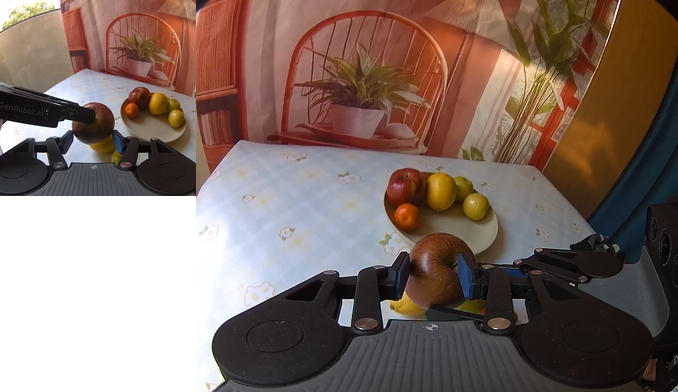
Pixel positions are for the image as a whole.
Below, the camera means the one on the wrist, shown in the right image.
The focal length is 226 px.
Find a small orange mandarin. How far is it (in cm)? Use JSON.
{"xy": [407, 216], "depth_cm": 32.3}
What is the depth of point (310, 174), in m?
0.379
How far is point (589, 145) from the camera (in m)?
0.696
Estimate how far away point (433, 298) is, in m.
0.150
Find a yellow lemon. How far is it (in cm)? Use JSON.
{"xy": [441, 192], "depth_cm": 36.4}
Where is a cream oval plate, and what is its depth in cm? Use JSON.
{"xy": [482, 238], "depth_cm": 36.9}
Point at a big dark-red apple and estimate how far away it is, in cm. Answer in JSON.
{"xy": [437, 272], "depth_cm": 15.1}
